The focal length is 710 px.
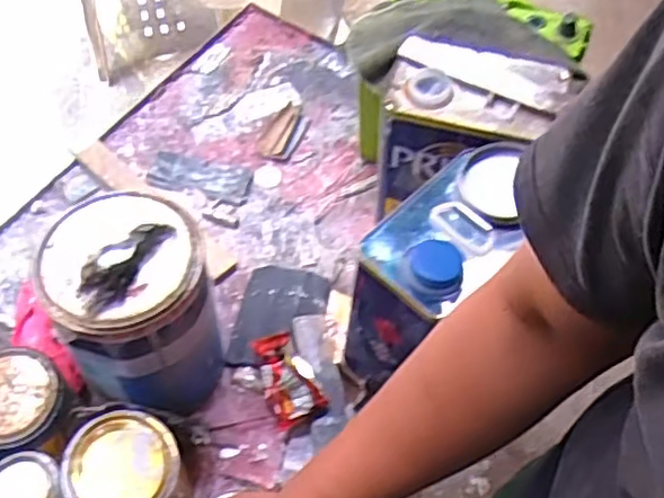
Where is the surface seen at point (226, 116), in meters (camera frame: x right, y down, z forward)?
(-0.160, -0.196, 1.057)

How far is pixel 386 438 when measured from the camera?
0.489 metres

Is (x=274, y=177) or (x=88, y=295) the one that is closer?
(x=88, y=295)

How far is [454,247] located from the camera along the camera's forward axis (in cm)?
62.5

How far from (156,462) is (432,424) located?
278 millimetres

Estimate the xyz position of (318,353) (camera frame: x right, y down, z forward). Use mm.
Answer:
(-17, 120, 816)

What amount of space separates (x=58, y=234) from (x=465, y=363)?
1.339 feet

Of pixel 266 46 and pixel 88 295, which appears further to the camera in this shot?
pixel 266 46

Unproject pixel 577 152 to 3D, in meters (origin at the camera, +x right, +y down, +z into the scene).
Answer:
(0.116, -0.045, 0.362)

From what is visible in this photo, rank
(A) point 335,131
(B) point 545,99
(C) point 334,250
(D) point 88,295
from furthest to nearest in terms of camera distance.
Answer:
(A) point 335,131 → (C) point 334,250 → (B) point 545,99 → (D) point 88,295

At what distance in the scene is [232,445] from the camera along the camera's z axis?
0.776 m

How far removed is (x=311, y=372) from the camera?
0.799 m

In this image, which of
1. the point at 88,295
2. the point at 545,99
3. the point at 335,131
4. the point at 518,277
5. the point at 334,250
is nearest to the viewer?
the point at 518,277

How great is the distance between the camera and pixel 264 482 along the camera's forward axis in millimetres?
752

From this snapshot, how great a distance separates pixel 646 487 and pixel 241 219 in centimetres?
70.4

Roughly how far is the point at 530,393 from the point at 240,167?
62.1 centimetres

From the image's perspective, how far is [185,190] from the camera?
966 mm

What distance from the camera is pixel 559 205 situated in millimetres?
379

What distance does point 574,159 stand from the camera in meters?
0.365

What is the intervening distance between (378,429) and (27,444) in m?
0.355

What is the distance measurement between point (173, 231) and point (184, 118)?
422 millimetres

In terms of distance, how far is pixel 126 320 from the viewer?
613 mm
